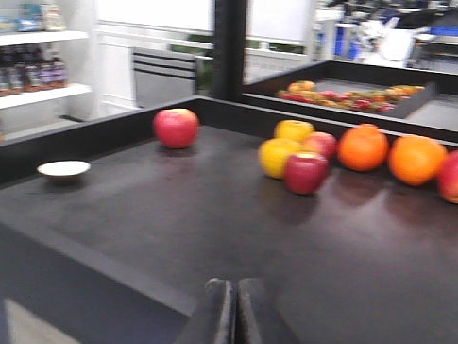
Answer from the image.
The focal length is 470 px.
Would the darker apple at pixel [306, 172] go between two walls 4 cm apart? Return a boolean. False
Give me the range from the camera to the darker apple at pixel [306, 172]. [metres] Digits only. 0.822
